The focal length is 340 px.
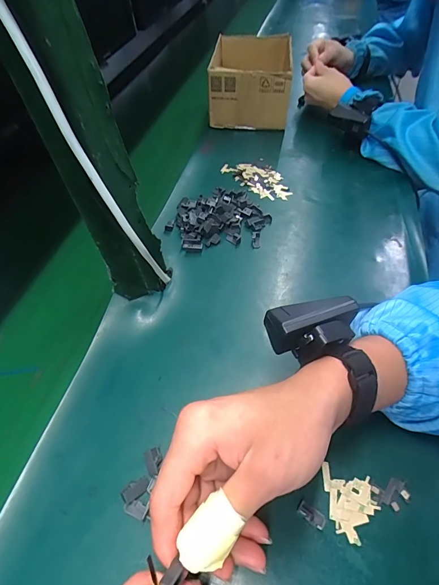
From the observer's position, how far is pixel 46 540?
26.2 centimetres

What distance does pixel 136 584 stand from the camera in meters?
0.175

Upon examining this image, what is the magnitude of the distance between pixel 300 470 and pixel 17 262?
0.762 m

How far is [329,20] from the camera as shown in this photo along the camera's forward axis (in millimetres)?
1129

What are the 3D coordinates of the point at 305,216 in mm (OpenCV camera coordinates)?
(123, -109, 492)

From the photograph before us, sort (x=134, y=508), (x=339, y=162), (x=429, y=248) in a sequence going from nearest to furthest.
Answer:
(x=134, y=508)
(x=339, y=162)
(x=429, y=248)

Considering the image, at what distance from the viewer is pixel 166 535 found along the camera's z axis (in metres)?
0.185

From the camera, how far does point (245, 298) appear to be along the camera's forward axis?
407 millimetres

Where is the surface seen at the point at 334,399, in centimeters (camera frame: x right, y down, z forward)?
(7.2, 6.7, 21.6)

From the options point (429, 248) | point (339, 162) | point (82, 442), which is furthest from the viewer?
point (429, 248)

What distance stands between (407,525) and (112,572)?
22.0 cm

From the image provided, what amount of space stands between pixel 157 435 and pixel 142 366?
0.074 m

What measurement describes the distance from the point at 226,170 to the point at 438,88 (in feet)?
1.362

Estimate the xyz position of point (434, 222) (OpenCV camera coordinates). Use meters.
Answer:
(0.425, -0.139, 0.677)

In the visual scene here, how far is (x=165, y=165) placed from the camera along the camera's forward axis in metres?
0.631

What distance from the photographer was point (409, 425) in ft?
0.955

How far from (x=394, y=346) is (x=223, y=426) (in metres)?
0.153

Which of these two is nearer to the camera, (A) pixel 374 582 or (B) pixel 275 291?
(A) pixel 374 582

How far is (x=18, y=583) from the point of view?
24.6 centimetres

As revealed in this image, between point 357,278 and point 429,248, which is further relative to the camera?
point 429,248

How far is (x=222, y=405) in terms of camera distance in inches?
7.80

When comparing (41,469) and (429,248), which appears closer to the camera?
(41,469)

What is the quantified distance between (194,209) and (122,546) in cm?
38.8
